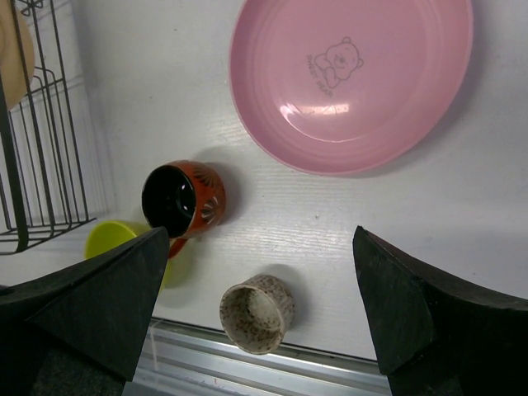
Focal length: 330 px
If one arm comes in from the left edge of the photo and another from the right, which arm is farther from the red-orange mug, right or left? right
If I draw an arrow from the red-orange mug to the gripper, does it point right or left? right
